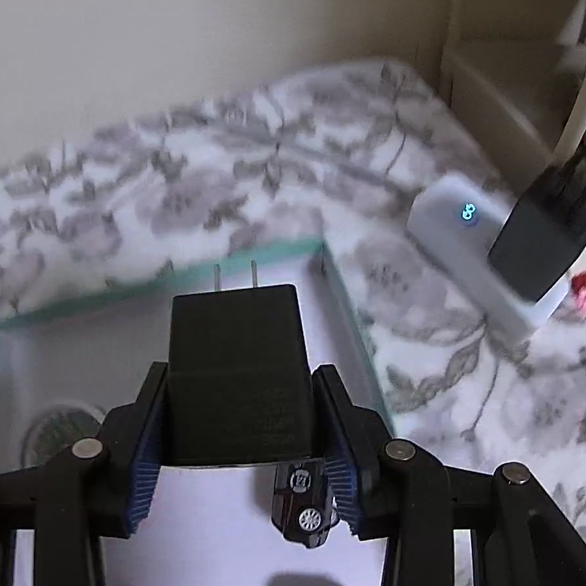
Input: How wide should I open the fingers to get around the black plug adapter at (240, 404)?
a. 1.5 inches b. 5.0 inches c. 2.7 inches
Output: a
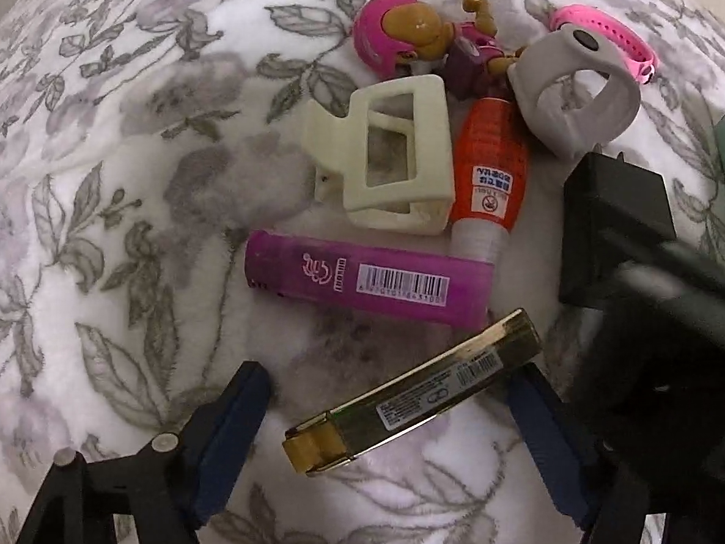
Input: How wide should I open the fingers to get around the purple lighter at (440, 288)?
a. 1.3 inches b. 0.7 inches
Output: b
